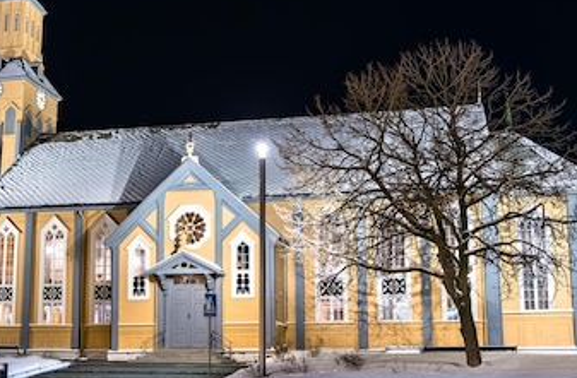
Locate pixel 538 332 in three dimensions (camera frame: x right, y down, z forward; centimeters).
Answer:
(932, 535, 3557)

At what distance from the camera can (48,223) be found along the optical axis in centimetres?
3946

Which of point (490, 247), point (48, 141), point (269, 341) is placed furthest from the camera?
point (48, 141)

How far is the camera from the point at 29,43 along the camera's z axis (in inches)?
1846

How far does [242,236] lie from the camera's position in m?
35.9

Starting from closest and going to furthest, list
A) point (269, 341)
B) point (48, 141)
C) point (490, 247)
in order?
point (490, 247) < point (269, 341) < point (48, 141)

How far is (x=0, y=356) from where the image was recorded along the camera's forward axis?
36.3 m

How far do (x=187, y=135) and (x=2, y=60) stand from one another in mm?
10950

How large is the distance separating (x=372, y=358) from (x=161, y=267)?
8.54 meters

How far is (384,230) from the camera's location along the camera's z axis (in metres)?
29.8

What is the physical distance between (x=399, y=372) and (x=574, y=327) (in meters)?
11.1

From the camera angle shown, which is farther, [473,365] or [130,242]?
[130,242]

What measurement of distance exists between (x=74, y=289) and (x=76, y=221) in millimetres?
2851

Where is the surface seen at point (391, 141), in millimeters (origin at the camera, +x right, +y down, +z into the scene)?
(3953, -1852, 36103)

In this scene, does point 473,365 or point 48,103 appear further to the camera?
point 48,103

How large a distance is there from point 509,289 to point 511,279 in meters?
0.41

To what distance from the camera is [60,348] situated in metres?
38.2

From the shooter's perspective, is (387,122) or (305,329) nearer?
(387,122)

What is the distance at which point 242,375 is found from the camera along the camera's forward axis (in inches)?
1082

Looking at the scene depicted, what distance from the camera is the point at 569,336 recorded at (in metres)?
35.3

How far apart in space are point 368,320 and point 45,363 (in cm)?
1230

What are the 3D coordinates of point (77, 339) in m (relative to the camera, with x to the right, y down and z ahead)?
(-8.50, 6.07, 37.93)

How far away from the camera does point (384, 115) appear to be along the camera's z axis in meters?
29.4
